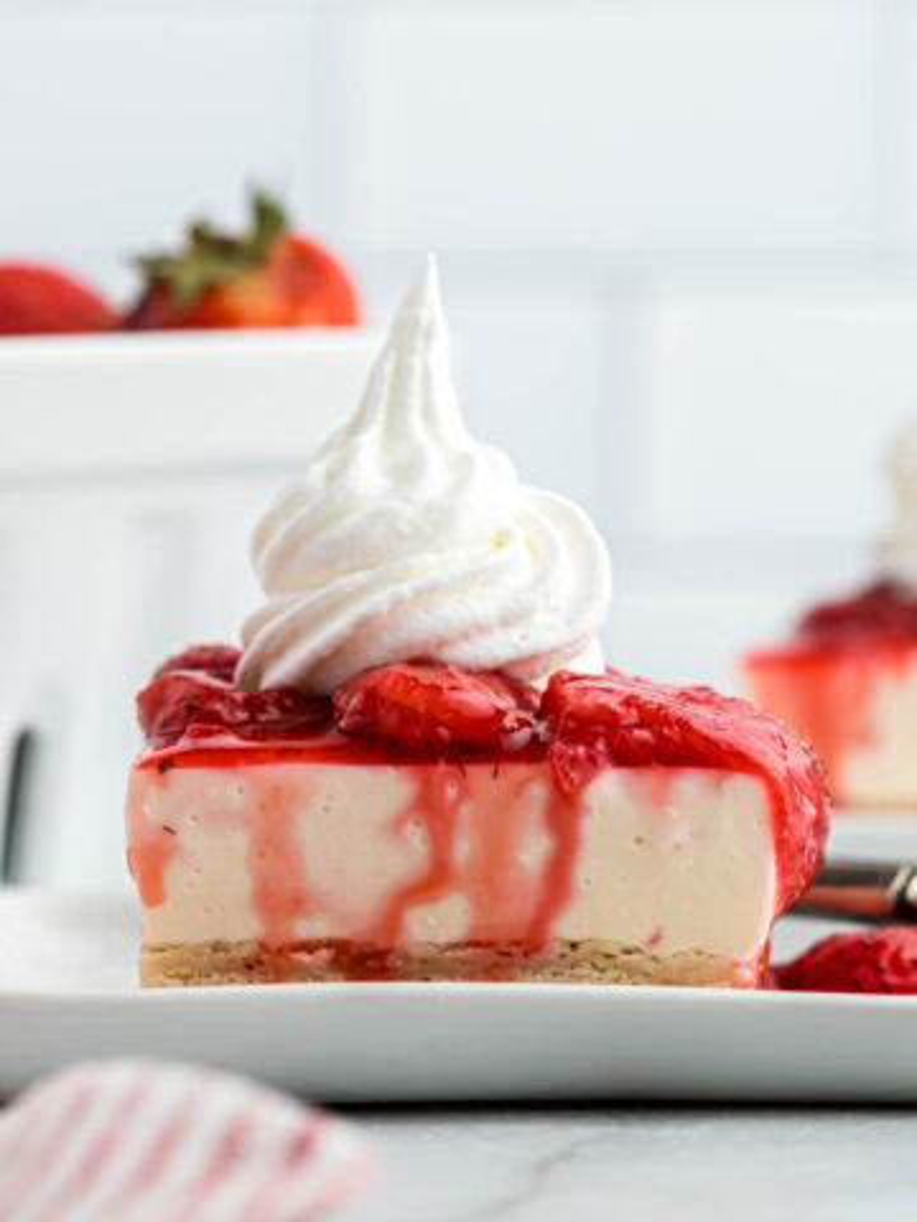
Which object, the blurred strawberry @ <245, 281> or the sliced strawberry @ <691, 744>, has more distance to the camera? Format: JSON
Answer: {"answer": "blurred strawberry"}
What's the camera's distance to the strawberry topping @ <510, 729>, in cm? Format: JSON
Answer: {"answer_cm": 37}
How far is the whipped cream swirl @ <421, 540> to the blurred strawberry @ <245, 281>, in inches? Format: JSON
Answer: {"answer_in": 7}
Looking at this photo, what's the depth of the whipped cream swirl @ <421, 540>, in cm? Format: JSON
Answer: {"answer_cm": 39}
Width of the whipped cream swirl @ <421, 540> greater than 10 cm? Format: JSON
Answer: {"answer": false}
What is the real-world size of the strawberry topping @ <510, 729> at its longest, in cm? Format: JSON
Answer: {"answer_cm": 7}
